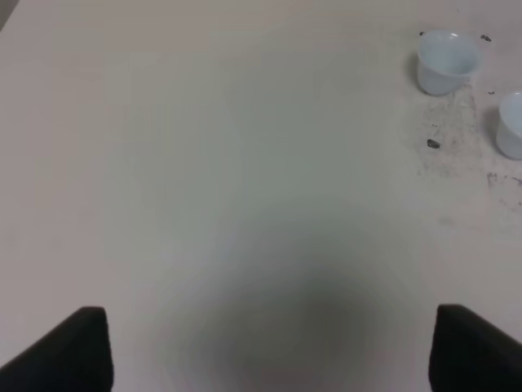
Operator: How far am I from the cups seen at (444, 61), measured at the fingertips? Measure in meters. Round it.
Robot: 0.41 m
